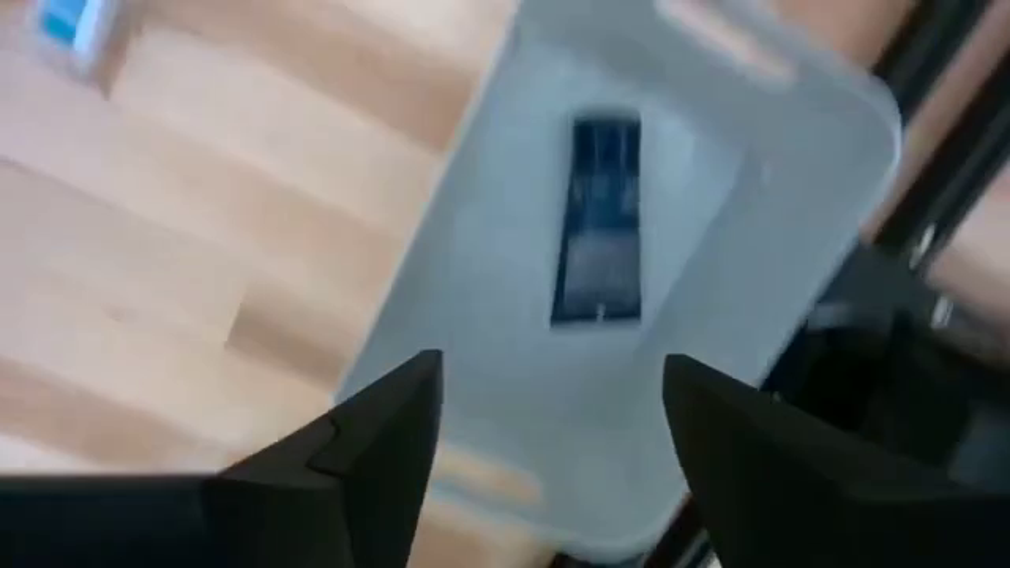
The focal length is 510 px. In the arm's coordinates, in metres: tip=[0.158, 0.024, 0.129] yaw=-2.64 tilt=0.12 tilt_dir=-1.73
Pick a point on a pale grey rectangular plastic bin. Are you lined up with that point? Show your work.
Pale grey rectangular plastic bin: pixel (791, 142)
Going straight down, the gripper lands at: (506, 247)
Error right in the picture ≈ 0.110 m
Error up in the picture ≈ 0.049 m
Picture right, in the arm's axes = (cos(yaw), sin(yaw)) = (cos(-2.64), sin(-2.64)) = (-0.877, -0.481)
Picture up, in the arm's axes = (-sin(yaw), cos(yaw)) = (0.481, -0.877)
Move = error right × picture right + error up × picture up = 0.110 × (-0.877, -0.481) + 0.049 × (0.481, -0.877) = (-0.073, -0.096) m
New position = tip + move = (0.158, 0.024) + (-0.073, -0.096) = (0.085, -0.072) m
Length of the move = √((-0.073)² + (-0.096)²) = 0.121 m
Lined up (within 0.02 m)? 0.121 ≥ 0.02, so no
